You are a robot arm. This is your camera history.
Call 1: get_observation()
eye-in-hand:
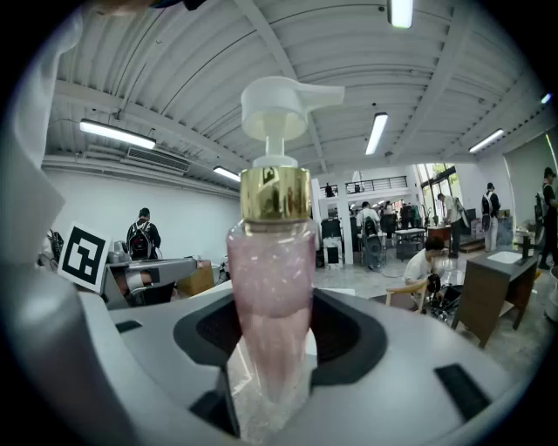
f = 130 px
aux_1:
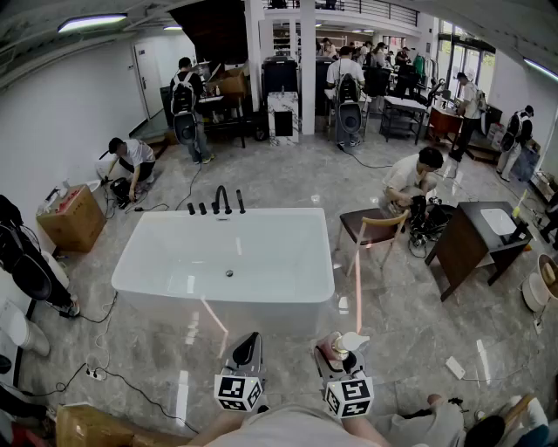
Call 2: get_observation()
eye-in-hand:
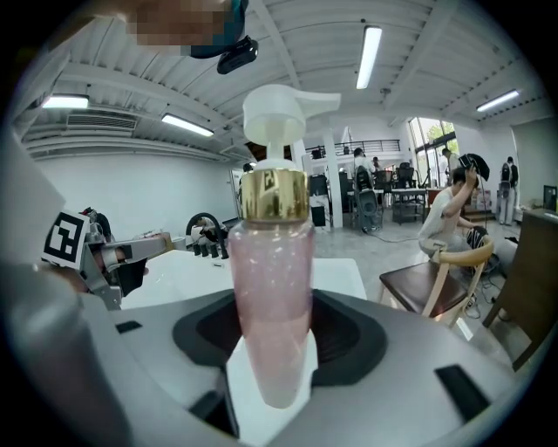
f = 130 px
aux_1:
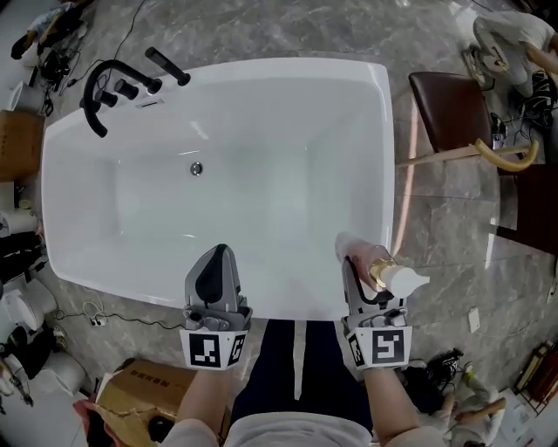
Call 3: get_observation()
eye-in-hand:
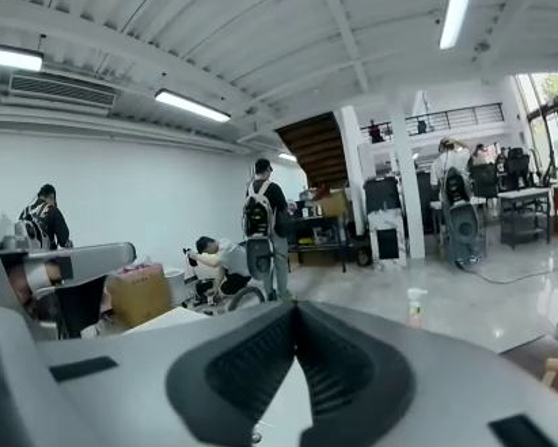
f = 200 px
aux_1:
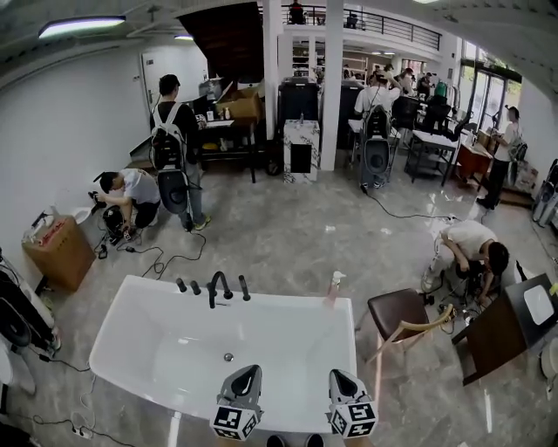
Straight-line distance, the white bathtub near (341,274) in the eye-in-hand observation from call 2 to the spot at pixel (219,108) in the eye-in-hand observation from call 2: 3.2 metres.
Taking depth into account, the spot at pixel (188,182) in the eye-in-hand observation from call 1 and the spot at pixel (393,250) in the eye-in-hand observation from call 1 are 5.8 metres apart.
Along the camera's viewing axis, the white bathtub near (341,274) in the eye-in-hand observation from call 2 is 0.5 metres out.
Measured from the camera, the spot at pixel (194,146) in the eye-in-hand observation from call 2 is 3.1 metres away.
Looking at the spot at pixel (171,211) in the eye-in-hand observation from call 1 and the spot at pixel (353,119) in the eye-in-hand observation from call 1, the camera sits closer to the spot at pixel (353,119) in the eye-in-hand observation from call 1.
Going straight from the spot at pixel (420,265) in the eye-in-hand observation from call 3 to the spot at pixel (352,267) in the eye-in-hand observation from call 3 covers 1.0 metres.
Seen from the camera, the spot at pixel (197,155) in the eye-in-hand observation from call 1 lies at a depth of 2.3 metres.
